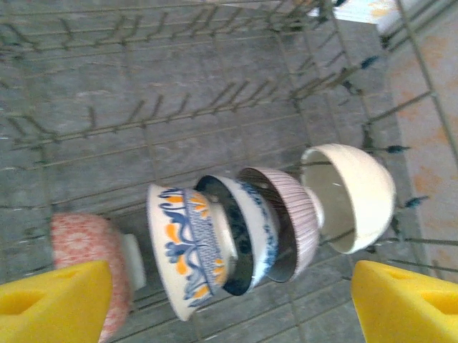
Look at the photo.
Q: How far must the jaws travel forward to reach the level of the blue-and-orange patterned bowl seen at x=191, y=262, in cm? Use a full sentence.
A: For the fingertips to be even with the blue-and-orange patterned bowl seen at x=191, y=262, the arm must advance 8 cm.
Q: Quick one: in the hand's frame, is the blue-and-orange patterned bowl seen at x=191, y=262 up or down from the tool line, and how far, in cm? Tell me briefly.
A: It's 8 cm down in the gripper's frame.
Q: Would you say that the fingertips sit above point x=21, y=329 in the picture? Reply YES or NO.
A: YES.
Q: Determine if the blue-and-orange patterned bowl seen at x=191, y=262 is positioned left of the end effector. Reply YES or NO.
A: YES.
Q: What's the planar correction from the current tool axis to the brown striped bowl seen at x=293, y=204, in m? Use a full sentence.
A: It's 0.05 m right and 0.05 m down in the gripper's frame.
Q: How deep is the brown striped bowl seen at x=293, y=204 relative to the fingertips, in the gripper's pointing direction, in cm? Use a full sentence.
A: Ignoring sideways offset, the brown striped bowl seen at x=293, y=204 is ahead of the fingertips along the gripper's axis by 12 cm.
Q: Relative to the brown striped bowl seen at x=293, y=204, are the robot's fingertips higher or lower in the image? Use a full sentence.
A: In the image, the robot's fingertips appear lower than the brown striped bowl seen at x=293, y=204.
